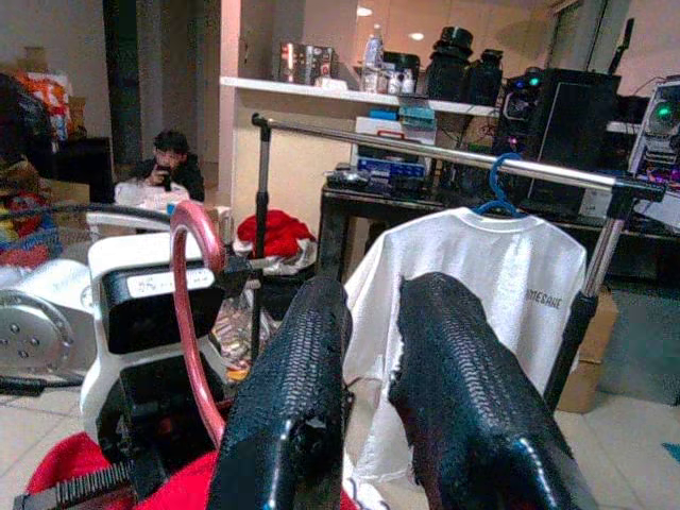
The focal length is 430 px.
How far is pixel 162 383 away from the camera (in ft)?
0.545

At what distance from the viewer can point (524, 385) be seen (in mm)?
62

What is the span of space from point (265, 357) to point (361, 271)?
59.7 centimetres

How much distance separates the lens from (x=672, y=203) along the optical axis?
1.258m

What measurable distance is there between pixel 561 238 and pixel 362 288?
0.328m

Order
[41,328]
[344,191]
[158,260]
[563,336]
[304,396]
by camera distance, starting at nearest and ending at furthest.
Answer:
[304,396] → [158,260] → [41,328] → [563,336] → [344,191]

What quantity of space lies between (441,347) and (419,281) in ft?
0.091

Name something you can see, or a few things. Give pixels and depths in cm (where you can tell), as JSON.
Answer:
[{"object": "white T-shirt", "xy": [468, 266], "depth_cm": 66.7}, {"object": "hook", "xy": [182, 303], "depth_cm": 13.6}, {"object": "person", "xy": [169, 158]}, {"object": "clothes rail", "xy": [446, 154], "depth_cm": 69.9}]

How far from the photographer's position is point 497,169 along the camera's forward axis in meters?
0.642

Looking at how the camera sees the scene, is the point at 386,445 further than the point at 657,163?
No

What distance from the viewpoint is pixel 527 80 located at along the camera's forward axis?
135.5 cm

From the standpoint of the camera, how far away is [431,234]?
2.136 ft

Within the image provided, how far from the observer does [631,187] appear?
548 mm

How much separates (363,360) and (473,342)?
642 millimetres

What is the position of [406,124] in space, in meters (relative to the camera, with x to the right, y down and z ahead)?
(0.273, -0.504, 1.731)

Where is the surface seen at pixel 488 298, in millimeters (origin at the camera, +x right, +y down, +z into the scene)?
(239, 80, 682)

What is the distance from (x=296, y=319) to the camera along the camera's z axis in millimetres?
74

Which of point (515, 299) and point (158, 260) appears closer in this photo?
point (158, 260)
